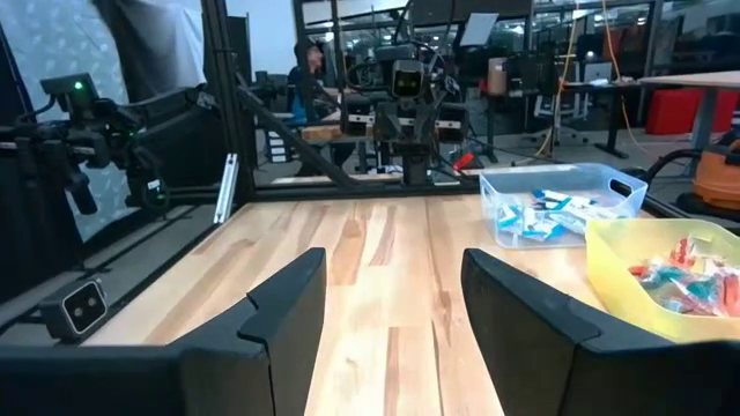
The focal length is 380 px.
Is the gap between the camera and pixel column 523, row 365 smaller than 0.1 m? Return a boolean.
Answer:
True
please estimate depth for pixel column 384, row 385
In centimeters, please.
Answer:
31.0 cm.
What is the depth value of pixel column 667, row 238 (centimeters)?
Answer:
41.0 cm.
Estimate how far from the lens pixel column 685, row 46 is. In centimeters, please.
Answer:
336.8 cm.
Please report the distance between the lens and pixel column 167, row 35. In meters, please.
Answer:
2.771 m.
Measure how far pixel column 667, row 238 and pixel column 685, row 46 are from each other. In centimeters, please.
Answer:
417.9 cm.
